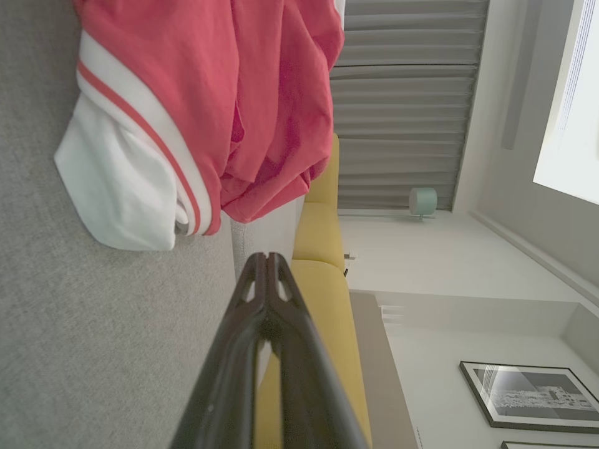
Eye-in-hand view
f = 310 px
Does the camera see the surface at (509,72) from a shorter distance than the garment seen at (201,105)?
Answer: no
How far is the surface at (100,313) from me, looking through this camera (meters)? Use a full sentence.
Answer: Seen from the camera, the surface at (100,313) lies at a depth of 0.147 meters.
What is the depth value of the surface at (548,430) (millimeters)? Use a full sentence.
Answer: Looking through the camera, the surface at (548,430) is about 1436 millimeters away.
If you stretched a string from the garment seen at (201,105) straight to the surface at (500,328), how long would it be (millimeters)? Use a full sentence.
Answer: distance from the garment seen at (201,105) to the surface at (500,328) is roughly 2522 millimeters
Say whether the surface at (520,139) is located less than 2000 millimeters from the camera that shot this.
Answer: no
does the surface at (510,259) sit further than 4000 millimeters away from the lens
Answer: no
